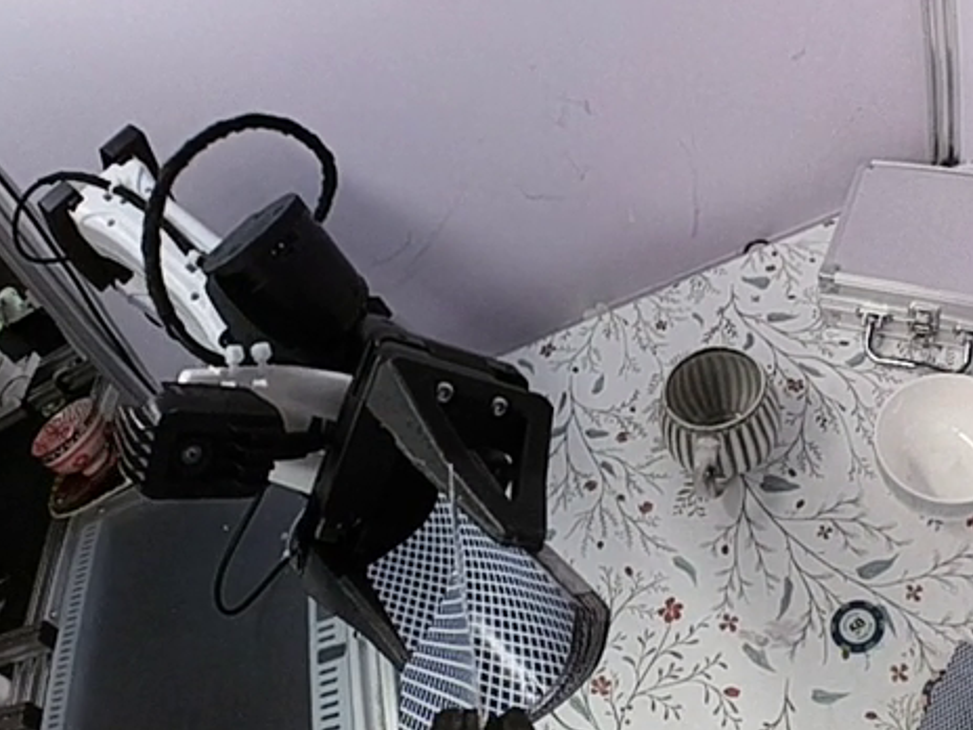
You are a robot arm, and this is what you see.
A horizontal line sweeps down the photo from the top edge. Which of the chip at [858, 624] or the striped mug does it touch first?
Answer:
the striped mug
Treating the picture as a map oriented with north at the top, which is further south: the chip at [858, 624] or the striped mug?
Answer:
the chip
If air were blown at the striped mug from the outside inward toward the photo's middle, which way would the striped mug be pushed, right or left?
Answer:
left
